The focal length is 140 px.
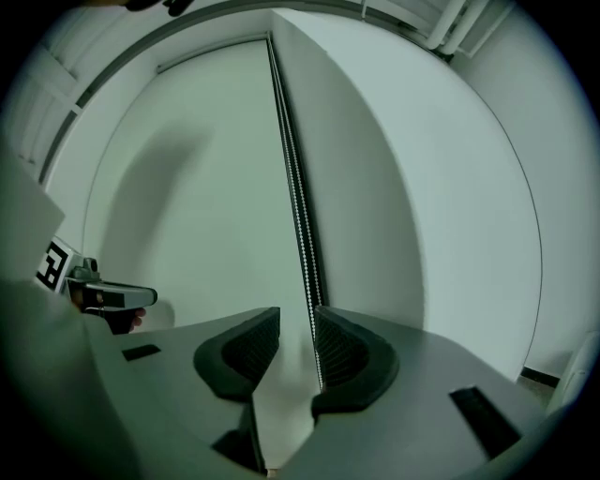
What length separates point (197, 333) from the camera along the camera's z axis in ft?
0.17

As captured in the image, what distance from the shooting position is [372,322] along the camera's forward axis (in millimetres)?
72

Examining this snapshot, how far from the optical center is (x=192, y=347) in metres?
0.04

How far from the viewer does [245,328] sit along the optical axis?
0.07m
